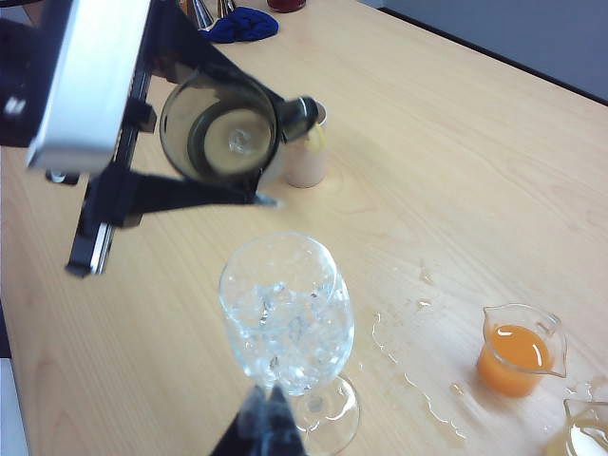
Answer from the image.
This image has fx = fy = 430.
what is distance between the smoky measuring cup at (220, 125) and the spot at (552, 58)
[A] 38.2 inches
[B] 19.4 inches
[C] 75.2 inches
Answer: C
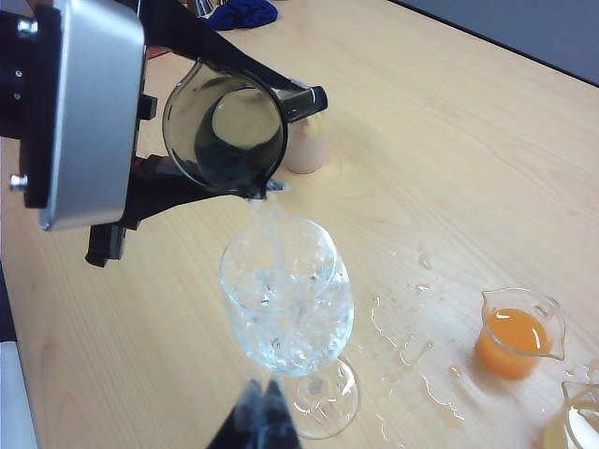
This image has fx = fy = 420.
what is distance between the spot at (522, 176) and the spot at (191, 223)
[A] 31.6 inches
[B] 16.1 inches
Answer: B
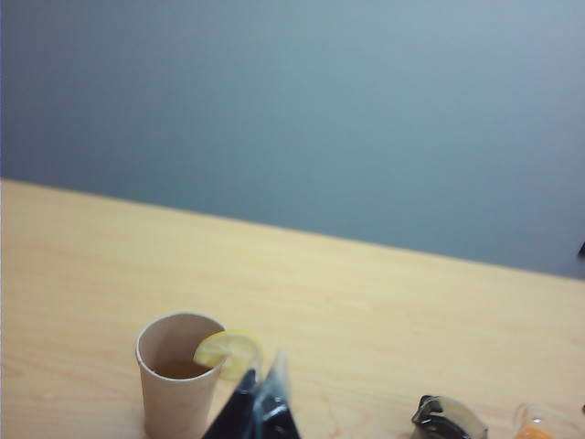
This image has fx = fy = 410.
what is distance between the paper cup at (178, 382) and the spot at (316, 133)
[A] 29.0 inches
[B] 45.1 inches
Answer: A
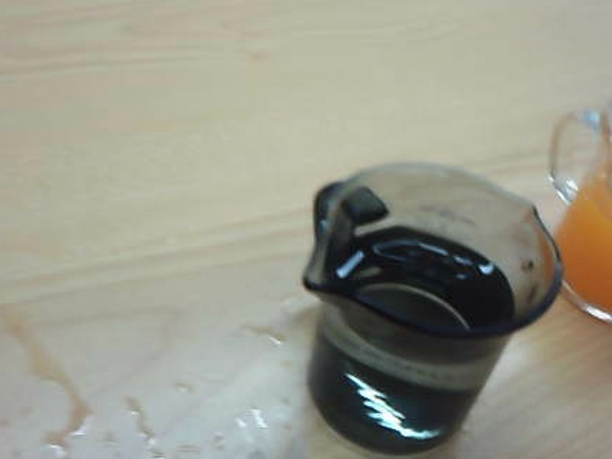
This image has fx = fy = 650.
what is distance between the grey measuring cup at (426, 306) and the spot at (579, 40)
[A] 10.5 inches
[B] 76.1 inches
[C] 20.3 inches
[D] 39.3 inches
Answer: A
